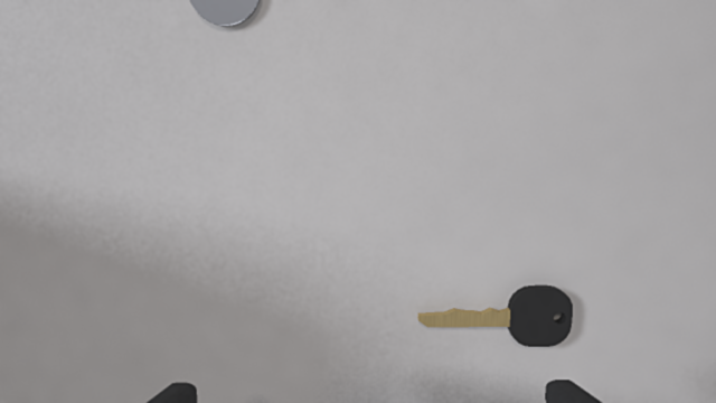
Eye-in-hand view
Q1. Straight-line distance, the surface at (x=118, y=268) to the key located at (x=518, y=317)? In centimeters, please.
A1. 13.0 centimeters

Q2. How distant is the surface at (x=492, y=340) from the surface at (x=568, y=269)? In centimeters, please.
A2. 3.4 centimeters

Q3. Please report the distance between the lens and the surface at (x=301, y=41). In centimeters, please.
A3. 12.9 centimeters

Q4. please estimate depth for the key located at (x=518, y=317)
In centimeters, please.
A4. 14.1 centimeters

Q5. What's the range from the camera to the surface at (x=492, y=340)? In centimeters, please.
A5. 14.6 centimeters

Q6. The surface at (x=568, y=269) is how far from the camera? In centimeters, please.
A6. 14.1 centimeters

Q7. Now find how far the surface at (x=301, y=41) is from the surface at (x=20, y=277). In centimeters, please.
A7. 11.8 centimeters

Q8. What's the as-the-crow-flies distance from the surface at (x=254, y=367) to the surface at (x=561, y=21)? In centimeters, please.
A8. 14.6 centimeters

